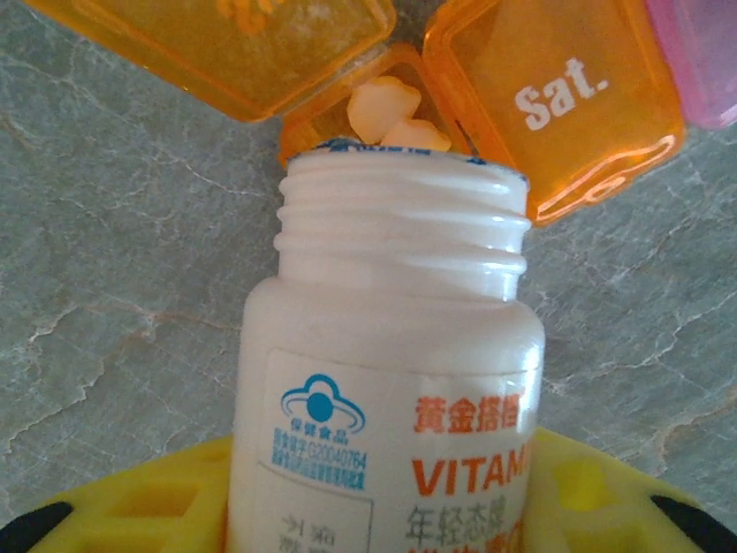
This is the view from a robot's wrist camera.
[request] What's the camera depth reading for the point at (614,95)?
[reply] around 0.068 m
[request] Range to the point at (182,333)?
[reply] around 0.130 m
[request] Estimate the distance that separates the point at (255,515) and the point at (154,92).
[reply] around 0.083 m
